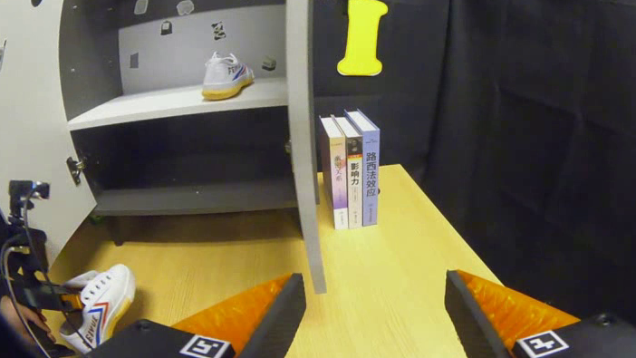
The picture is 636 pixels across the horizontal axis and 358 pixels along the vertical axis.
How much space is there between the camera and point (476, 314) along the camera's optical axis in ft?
0.299

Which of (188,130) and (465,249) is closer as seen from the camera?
(465,249)

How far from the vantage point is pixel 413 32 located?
85.9 centimetres

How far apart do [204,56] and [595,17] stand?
1020 millimetres

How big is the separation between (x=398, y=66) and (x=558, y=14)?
0.594m

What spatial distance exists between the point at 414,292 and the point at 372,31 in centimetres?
85.9

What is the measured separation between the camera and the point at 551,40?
50.9 centimetres

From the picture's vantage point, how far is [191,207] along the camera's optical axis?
503 millimetres

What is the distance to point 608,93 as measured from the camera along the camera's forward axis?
396 millimetres

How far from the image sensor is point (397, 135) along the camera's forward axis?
107.0cm

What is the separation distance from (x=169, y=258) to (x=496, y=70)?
1.097 meters

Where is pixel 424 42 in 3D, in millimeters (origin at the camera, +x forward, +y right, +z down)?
(891, 375, -566)

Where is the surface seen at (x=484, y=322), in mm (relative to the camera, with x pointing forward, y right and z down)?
(85, 59, 65)

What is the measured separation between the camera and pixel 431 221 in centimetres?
65.8

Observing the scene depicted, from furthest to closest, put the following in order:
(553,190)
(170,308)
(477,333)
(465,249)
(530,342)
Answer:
(553,190), (465,249), (170,308), (477,333), (530,342)

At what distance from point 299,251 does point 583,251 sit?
0.787 m

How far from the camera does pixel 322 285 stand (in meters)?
0.326

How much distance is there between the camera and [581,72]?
45.6 centimetres

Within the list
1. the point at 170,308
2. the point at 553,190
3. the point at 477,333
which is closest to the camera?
the point at 477,333

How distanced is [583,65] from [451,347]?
79.3 centimetres

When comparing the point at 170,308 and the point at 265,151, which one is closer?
the point at 170,308

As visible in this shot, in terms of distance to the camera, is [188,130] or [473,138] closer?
[188,130]

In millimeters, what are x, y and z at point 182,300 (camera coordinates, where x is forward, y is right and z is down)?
(450, -260, 257)
